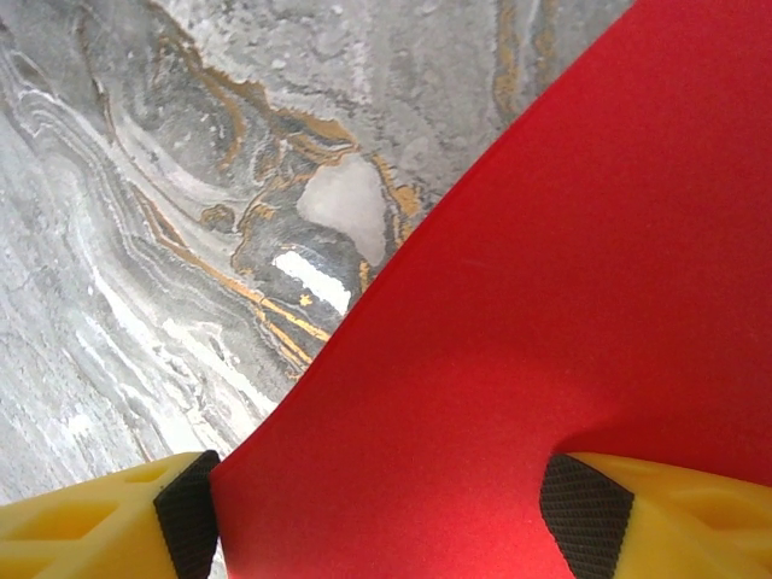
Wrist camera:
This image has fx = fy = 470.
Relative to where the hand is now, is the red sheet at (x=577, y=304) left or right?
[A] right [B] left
A
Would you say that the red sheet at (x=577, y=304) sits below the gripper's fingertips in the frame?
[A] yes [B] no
B
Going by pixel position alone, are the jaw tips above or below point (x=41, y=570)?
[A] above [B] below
A
